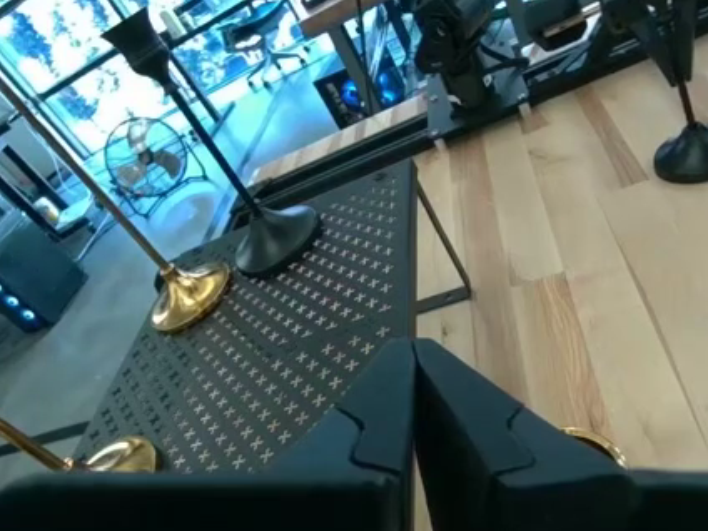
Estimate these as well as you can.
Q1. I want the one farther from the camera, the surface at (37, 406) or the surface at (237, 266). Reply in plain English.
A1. Of the two, the surface at (37, 406) and the surface at (237, 266), the farther is the surface at (37, 406).

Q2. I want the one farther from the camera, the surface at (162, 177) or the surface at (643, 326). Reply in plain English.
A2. Of the two, the surface at (162, 177) and the surface at (643, 326), the farther is the surface at (162, 177).

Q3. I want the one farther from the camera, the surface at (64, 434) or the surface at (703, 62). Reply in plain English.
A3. Of the two, the surface at (64, 434) and the surface at (703, 62), the farther is the surface at (64, 434).

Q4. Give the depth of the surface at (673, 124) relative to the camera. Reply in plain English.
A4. Looking through the camera, the surface at (673, 124) is about 20.2 inches away.

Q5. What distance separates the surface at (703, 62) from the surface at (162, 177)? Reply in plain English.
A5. The surface at (703, 62) and the surface at (162, 177) are 154.0 inches apart.

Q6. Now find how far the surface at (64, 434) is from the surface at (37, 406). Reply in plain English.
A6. The surface at (64, 434) lies at a distance from the surface at (37, 406) of about 17.3 inches.

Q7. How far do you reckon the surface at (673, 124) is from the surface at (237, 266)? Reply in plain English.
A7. The distance separating the surface at (673, 124) and the surface at (237, 266) is roughly 17.0 inches.

